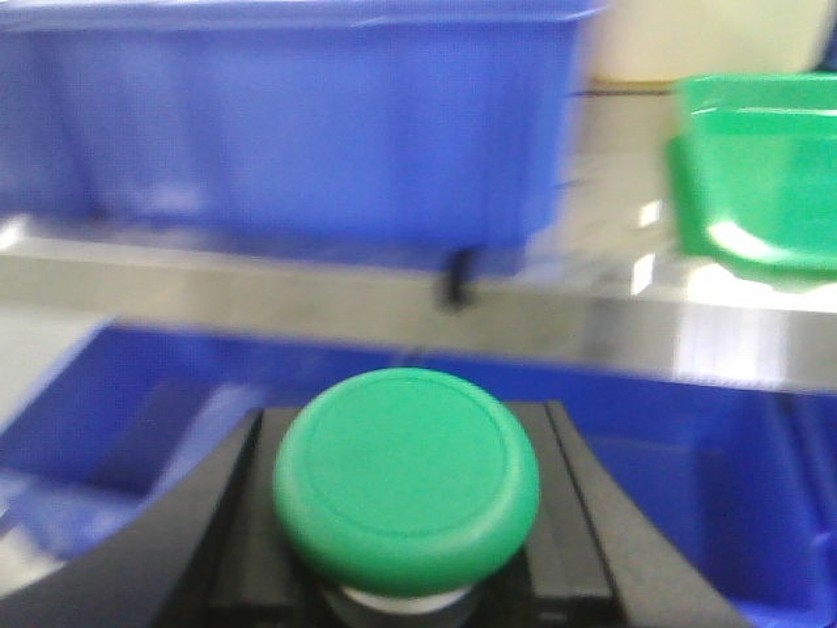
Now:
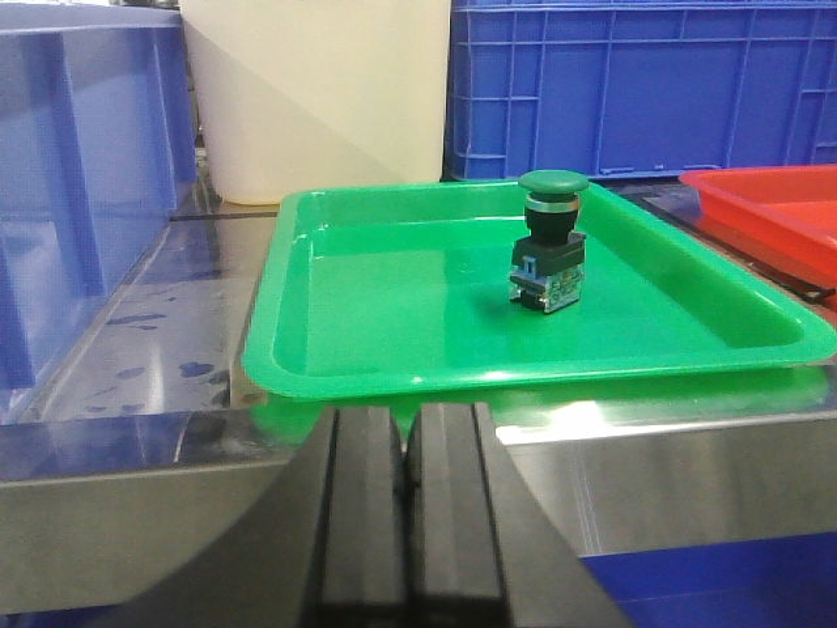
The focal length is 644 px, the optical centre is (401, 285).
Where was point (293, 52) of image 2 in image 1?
out of view
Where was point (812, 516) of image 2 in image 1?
out of view
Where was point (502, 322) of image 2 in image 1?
out of view
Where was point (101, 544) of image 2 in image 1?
[624, 329]
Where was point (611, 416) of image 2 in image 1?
out of view
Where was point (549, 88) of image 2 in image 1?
out of view
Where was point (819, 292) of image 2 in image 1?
out of view
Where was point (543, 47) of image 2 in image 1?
out of view
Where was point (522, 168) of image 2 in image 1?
out of view
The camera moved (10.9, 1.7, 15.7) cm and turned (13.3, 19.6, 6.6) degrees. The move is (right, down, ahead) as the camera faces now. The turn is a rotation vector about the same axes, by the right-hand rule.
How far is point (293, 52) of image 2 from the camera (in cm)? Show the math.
Match in image 1: out of view, so can't triangulate
Depth ≈ 54.9 cm
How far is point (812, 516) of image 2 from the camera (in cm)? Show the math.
Match in image 1: out of view, so can't triangulate
Depth ≈ 25.2 cm
